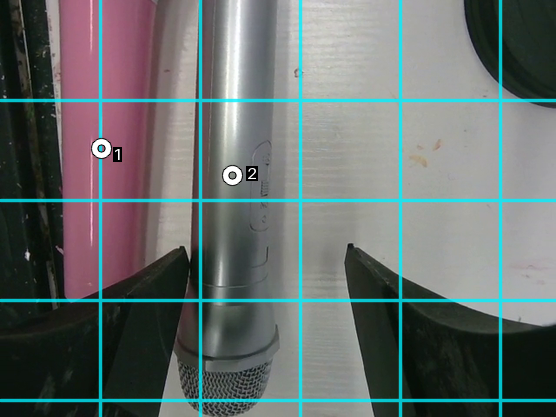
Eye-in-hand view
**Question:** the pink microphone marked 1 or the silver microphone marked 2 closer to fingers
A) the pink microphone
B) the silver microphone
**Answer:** B

